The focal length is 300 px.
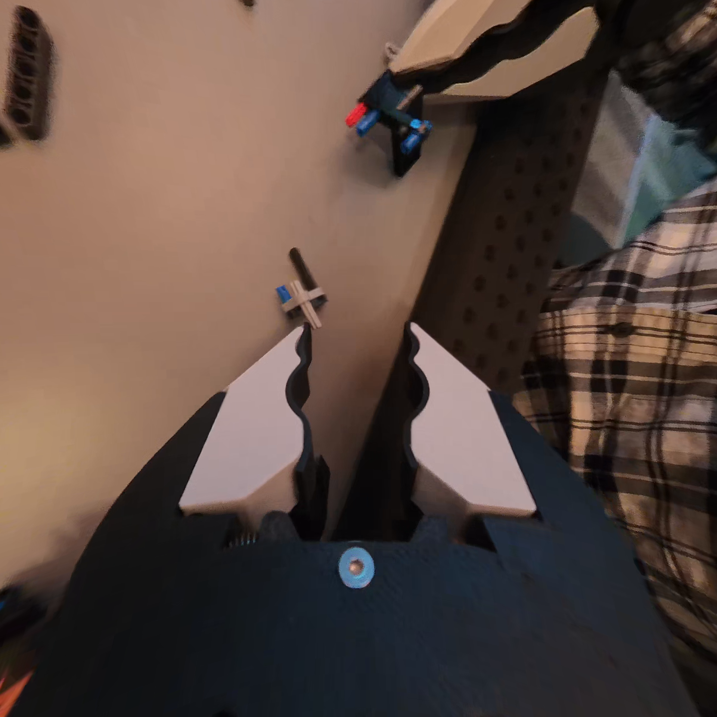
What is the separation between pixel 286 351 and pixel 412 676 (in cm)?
9.1

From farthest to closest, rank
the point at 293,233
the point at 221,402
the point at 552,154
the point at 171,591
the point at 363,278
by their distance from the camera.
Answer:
1. the point at 552,154
2. the point at 363,278
3. the point at 293,233
4. the point at 221,402
5. the point at 171,591

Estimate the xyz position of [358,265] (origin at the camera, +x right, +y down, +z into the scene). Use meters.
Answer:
(0.000, -0.053, 0.172)

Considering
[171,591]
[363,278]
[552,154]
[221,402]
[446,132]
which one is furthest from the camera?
[552,154]

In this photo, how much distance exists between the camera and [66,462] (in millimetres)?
119

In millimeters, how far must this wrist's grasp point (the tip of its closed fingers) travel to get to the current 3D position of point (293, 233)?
59

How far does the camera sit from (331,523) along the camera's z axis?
0.175m

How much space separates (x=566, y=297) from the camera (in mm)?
258

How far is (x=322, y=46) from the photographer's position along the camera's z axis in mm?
154

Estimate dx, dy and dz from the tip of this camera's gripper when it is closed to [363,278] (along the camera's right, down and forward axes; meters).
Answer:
(0.003, -0.031, 0.022)

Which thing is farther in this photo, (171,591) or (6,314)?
(6,314)

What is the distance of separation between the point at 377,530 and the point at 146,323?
6.10 inches

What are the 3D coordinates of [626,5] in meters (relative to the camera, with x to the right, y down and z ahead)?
(0.123, -0.162, 0.138)

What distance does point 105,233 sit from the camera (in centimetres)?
12.0

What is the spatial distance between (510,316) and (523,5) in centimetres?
14.6

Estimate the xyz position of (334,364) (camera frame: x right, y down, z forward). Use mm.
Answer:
(-14, 3, 169)

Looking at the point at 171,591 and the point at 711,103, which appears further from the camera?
the point at 711,103

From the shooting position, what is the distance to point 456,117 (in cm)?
19.8

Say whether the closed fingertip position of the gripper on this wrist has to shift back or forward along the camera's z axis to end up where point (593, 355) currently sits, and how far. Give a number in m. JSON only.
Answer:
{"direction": "forward", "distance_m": 0.066}

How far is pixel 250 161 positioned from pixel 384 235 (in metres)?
0.078

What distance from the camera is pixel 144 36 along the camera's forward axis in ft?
0.397

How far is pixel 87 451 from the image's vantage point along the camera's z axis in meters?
0.122

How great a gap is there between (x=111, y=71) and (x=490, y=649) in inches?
8.04

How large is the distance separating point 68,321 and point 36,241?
3.0 centimetres

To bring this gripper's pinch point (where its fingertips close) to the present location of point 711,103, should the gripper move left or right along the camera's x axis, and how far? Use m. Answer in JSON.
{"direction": "right", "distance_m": 0.324}

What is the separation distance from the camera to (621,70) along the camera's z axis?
28.1 centimetres

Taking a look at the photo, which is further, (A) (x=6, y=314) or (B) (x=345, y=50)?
(B) (x=345, y=50)
